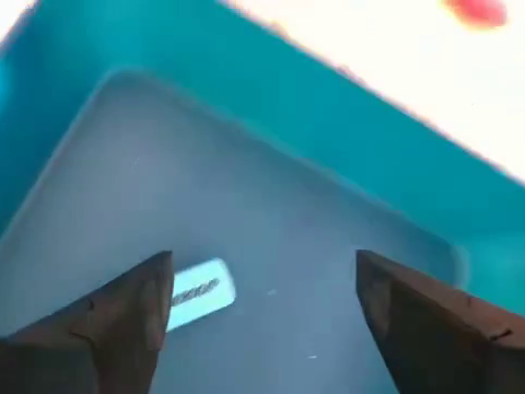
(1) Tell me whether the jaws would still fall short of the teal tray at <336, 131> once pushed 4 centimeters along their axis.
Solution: Yep
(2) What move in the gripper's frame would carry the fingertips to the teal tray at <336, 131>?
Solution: Go 1.7 inches to the right, 1.1 inches up and 3.1 inches forward.
